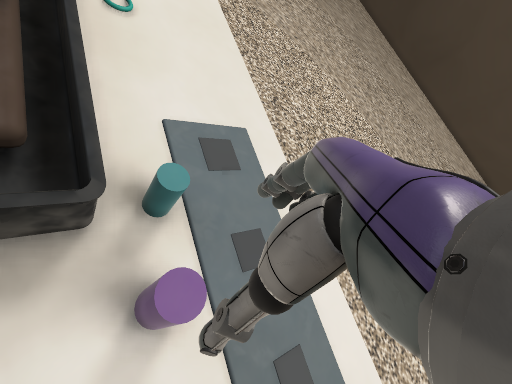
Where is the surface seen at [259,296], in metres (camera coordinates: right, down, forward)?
(0.001, 0.044, 0.106)

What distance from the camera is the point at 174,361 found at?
32.2 cm

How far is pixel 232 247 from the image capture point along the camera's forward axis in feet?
1.43

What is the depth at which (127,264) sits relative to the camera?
1.123 feet

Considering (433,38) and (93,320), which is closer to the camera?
(93,320)

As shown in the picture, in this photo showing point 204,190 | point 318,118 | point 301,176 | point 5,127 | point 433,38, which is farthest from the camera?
point 433,38

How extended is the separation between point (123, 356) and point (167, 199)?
191 millimetres

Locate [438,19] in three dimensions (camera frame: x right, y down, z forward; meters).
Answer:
(1.413, -1.336, 1.971)

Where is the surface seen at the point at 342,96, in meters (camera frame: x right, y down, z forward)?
(0.362, -0.400, 1.066)

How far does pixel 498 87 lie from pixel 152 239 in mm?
2396

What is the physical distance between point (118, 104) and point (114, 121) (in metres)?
0.04

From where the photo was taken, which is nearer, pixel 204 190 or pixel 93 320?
pixel 93 320

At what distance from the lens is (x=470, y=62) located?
72.52 inches

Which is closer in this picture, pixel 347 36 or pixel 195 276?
pixel 195 276

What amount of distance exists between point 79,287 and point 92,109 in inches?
8.42

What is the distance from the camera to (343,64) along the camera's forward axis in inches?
49.99

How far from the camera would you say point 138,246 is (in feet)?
1.18

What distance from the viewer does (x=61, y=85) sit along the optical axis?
39.6 centimetres

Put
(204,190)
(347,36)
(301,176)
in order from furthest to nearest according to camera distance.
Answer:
(347,36) > (204,190) > (301,176)

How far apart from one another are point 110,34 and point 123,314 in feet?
1.72

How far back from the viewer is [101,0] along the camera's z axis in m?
0.54

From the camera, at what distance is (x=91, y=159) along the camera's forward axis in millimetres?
279

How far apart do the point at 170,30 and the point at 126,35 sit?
12.8cm
